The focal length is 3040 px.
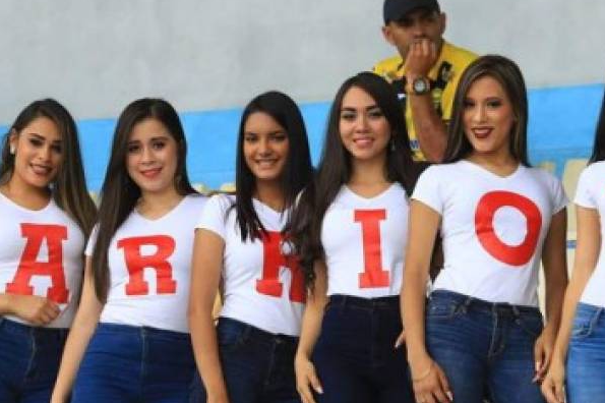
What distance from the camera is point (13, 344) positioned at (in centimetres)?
776

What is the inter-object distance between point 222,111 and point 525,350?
552 centimetres

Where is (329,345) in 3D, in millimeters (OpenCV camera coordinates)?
(65, 340, 7189)

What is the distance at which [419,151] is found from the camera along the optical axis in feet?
29.0

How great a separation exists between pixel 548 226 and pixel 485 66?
1.48ft

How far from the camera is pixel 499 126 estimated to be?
7.37 metres

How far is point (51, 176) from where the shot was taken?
8.15 metres

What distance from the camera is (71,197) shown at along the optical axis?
26.7 feet

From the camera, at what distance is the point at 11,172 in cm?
825

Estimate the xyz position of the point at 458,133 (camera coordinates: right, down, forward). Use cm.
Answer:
(38, -17, 745)

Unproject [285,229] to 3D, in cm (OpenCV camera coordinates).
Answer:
(-4, 7, 765)

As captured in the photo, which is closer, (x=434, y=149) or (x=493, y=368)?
(x=493, y=368)

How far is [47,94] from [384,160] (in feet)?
18.3

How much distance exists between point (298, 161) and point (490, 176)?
669 mm

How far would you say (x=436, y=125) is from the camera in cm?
874

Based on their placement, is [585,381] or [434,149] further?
[434,149]

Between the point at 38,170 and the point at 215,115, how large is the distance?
4.35m

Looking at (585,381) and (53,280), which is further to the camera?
(53,280)

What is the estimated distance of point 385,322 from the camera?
7.21 meters

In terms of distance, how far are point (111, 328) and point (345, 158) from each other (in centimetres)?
73

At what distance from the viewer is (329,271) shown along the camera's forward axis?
7.43 m
